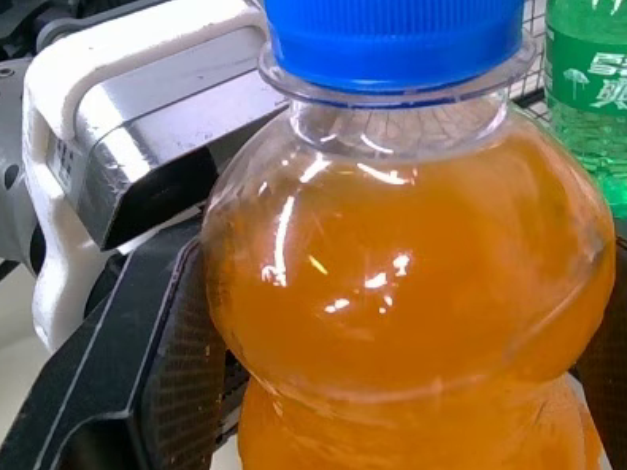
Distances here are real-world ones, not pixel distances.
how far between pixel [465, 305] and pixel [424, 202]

Around 1.2cm, point to point.

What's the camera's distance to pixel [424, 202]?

Looks like 6.8cm.

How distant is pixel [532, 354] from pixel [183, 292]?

approx 4.1cm

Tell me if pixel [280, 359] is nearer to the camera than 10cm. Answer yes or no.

Yes

